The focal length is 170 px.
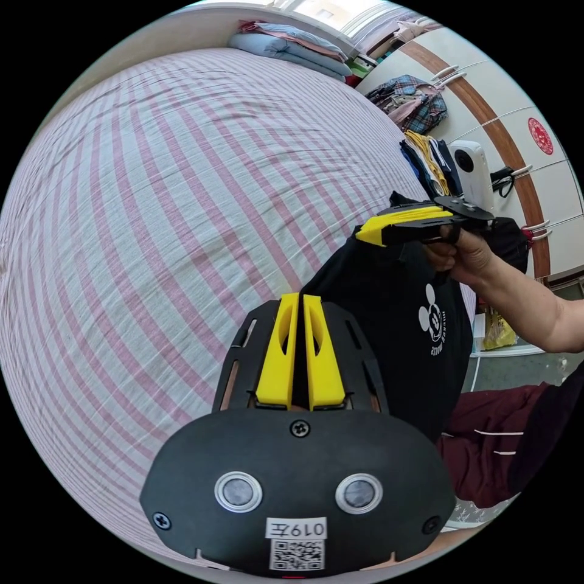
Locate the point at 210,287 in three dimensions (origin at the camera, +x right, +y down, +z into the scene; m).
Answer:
(-0.069, -0.007, 0.131)

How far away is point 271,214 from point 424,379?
1.196ft

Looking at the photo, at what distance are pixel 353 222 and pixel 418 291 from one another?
0.562 ft

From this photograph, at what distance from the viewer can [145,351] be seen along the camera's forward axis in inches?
3.84

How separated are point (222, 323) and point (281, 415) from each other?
100mm

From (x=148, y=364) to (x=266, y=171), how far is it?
0.22m

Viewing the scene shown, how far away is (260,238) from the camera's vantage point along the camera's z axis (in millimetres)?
155

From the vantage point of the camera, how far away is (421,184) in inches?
16.72

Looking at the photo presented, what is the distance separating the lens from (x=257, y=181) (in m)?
0.16

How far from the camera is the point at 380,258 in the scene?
21.4 centimetres

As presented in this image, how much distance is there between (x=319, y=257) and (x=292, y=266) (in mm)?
35

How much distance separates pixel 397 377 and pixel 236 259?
0.846 ft

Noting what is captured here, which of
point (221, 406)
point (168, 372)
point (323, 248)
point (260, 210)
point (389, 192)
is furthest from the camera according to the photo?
point (389, 192)

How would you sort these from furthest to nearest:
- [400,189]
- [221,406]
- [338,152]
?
[400,189] > [338,152] > [221,406]

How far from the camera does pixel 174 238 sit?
11.8cm

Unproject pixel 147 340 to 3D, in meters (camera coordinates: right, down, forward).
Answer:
(-0.113, 0.035, 0.100)

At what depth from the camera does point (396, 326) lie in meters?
0.21

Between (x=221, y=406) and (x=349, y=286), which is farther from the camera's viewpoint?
(x=349, y=286)

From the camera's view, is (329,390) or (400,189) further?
(400,189)

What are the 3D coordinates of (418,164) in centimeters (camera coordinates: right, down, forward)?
(43.3, -45.7, 39.7)

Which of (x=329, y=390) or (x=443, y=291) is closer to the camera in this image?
(x=329, y=390)

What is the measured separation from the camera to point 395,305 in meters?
0.22

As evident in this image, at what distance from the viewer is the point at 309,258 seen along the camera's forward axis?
17.8 cm
